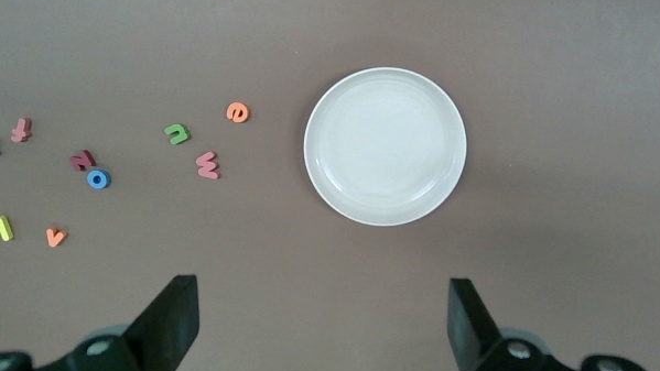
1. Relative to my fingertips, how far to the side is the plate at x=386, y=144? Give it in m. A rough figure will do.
Right: 0.05m
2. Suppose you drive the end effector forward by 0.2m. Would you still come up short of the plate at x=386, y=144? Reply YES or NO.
YES
